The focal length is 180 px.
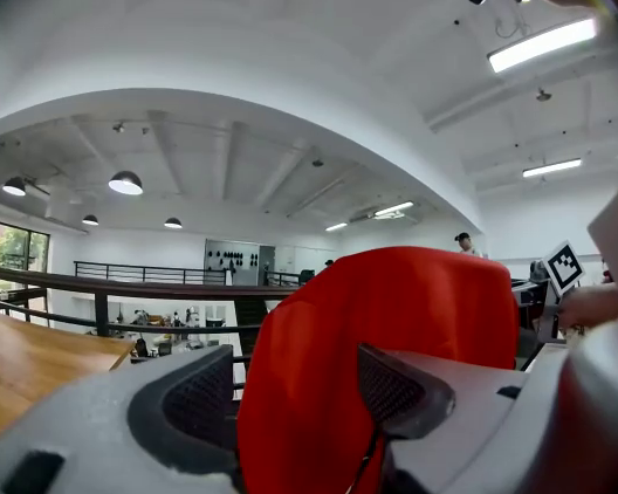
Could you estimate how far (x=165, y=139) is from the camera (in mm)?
2852

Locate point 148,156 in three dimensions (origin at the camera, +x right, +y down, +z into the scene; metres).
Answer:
(-3.787, -2.276, 3.038)

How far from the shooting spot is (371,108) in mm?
1693

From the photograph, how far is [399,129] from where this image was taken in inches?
75.40

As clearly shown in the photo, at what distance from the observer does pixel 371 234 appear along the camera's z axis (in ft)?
21.356

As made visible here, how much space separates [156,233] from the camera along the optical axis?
4848 millimetres

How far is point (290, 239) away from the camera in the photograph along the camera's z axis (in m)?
7.329

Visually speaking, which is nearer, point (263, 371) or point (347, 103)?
point (263, 371)

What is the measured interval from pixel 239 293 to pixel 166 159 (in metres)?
4.655

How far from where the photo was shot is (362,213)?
6.147 metres

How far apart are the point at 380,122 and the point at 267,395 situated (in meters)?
2.382

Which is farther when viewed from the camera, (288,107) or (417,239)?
(417,239)

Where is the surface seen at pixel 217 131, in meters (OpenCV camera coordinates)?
(-1.803, -2.371, 2.973)

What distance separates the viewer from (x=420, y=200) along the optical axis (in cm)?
490.2

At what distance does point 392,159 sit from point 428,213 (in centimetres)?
456.3

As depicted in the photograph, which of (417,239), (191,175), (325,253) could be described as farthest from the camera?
(325,253)

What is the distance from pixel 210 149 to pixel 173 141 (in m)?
0.844
